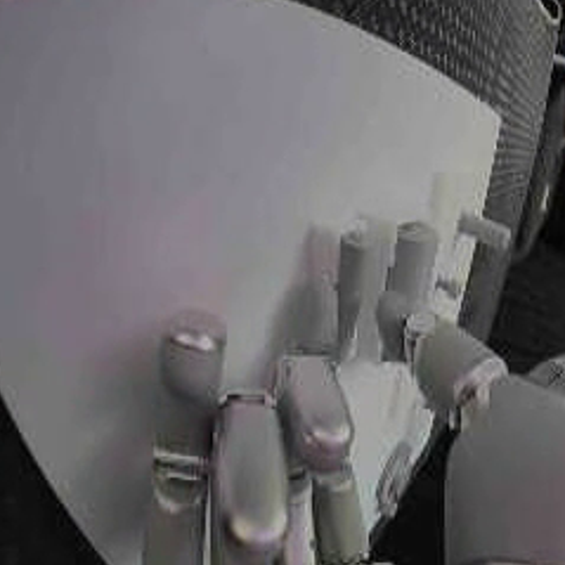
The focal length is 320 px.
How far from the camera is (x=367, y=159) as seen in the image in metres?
0.149

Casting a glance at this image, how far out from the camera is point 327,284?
0.151 m

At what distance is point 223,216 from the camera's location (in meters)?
0.106

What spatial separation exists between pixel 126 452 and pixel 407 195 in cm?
17.6

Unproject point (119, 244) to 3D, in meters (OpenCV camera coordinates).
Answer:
(-0.045, -0.010, 0.085)

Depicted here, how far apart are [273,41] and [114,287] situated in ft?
0.253

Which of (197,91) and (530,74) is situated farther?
(530,74)

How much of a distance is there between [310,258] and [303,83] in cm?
5.7

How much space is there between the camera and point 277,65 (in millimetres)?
104

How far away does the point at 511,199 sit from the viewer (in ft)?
1.399

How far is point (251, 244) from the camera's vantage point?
11.7cm

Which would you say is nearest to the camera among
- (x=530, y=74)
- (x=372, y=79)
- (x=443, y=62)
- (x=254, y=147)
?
(x=254, y=147)

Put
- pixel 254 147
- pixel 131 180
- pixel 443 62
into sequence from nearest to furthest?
pixel 131 180 → pixel 254 147 → pixel 443 62

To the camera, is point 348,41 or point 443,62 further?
point 443,62

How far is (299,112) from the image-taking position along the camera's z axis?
11.6cm

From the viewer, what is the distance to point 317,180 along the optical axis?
13.1 centimetres

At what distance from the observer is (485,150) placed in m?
0.265

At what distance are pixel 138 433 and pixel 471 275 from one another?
39.2 cm

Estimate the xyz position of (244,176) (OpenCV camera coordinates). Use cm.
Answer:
(-1.3, -2.9, 10.8)

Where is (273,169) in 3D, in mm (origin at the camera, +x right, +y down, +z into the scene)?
(-4, -33, 115)

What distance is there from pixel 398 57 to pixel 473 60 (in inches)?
4.70

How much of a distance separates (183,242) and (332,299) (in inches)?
3.21

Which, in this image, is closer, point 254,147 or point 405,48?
point 254,147
